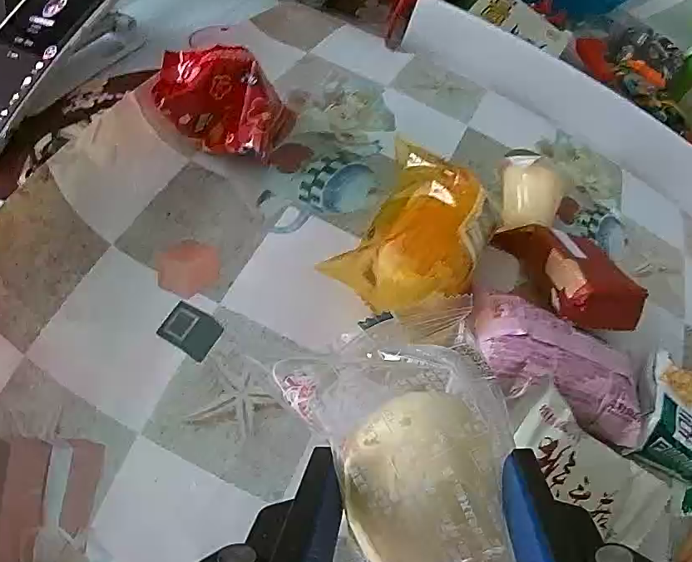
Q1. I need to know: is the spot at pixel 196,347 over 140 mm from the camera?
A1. yes

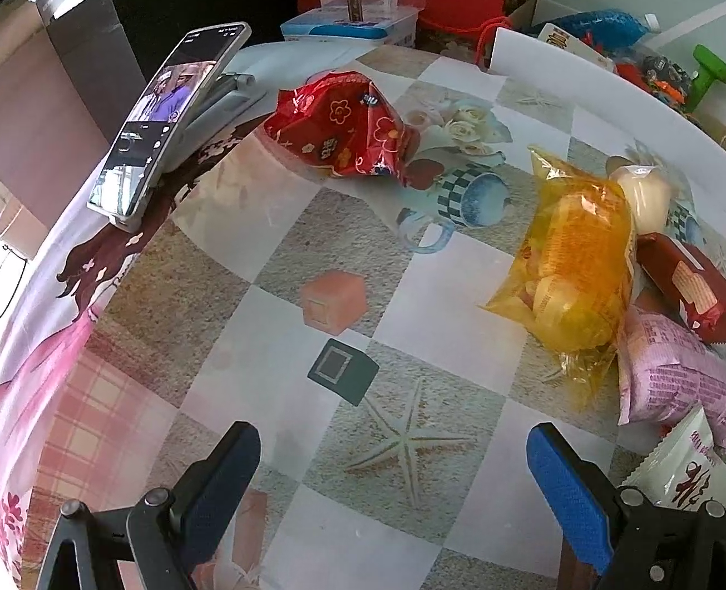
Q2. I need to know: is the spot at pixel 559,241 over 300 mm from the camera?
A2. no

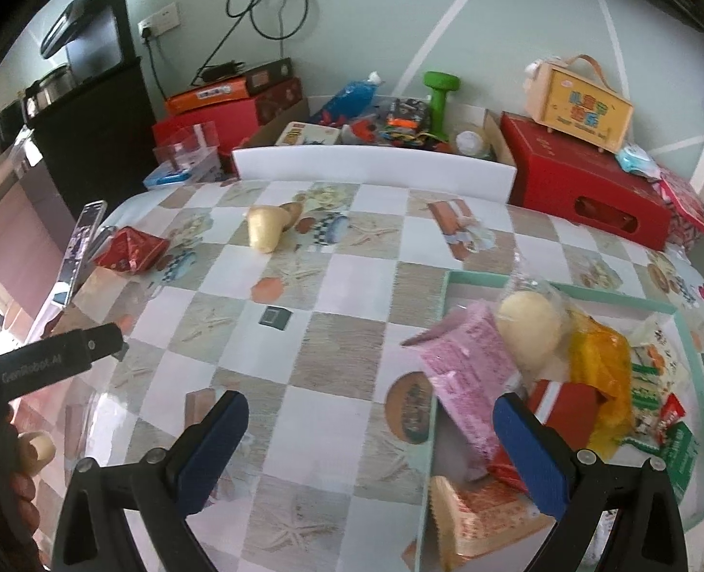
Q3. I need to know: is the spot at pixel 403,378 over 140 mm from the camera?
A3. yes

